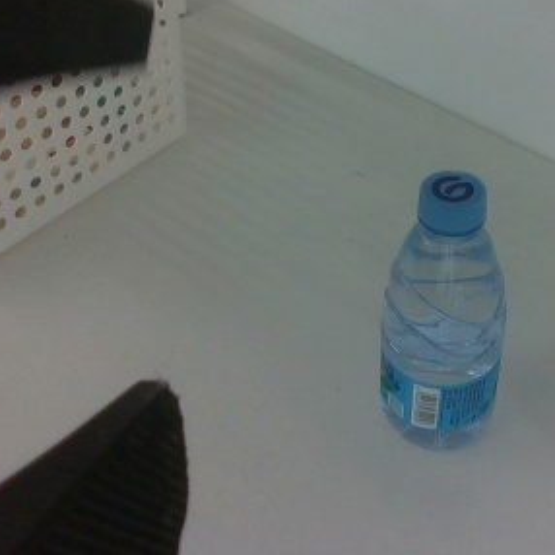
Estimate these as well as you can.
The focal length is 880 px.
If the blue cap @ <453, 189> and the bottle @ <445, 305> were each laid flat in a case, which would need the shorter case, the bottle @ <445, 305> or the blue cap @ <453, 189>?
The blue cap
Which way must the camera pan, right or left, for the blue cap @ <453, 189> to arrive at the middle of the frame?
Right
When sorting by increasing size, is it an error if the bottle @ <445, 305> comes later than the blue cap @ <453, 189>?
No
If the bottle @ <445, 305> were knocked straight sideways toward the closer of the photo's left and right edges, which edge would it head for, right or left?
Right
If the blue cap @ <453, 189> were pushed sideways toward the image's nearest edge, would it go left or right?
Right
